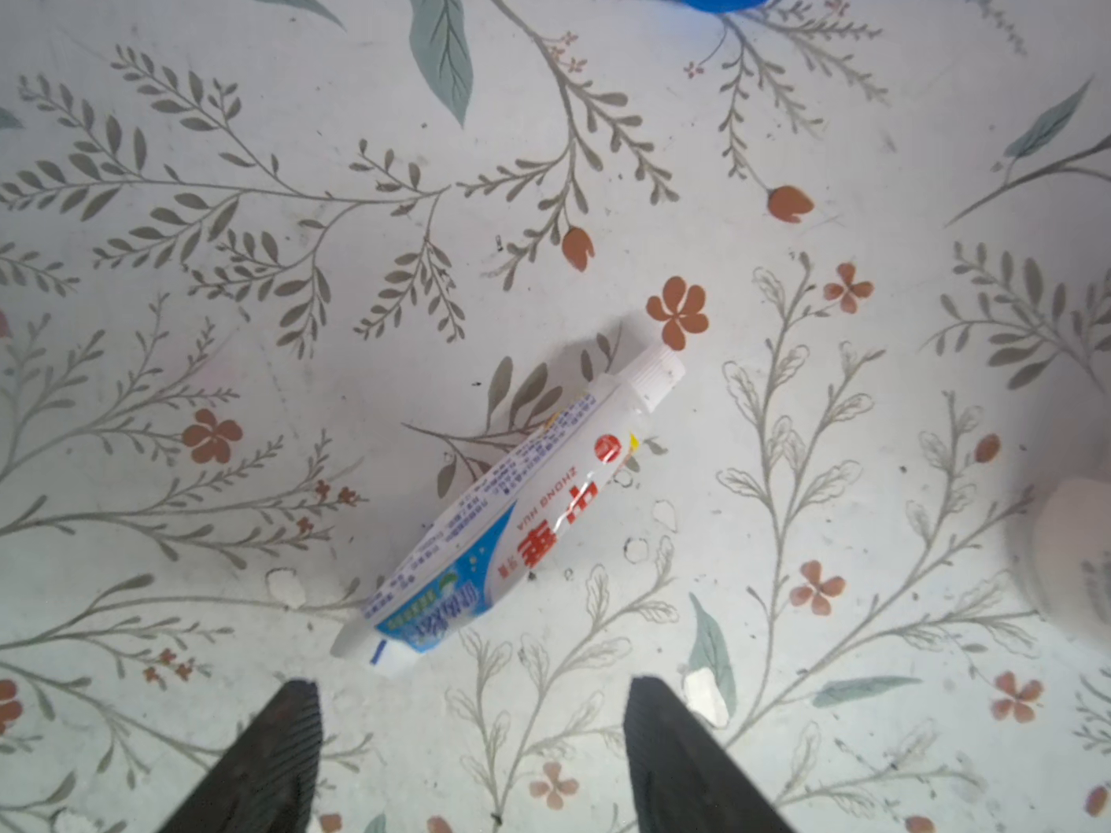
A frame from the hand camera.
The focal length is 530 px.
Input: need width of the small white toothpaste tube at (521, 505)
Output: about 2.3 cm
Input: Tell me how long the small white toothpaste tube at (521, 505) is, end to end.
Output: about 10.5 cm
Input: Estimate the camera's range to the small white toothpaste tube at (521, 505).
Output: about 12.4 cm
